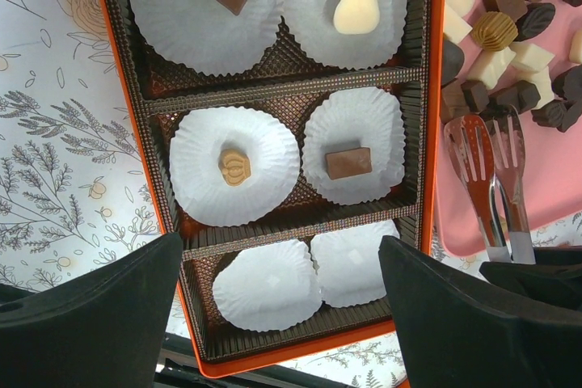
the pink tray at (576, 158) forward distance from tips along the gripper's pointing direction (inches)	7
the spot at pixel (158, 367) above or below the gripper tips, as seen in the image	below
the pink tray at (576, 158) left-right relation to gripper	right
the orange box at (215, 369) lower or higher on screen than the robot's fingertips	lower
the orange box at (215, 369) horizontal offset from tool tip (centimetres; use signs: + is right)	-6
